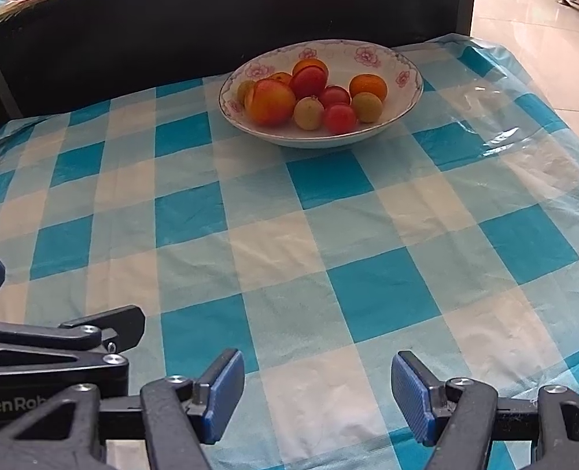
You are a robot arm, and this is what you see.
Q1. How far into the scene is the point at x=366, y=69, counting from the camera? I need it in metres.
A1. The point at x=366, y=69 sits about 0.410 m away.

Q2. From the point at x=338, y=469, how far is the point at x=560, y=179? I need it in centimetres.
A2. Just about 26.7 cm.

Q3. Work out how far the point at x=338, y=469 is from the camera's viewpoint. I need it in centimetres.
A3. That's 19.1 cm.

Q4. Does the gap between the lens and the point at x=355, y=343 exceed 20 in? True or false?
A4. False.

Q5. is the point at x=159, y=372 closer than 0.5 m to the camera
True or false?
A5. True.

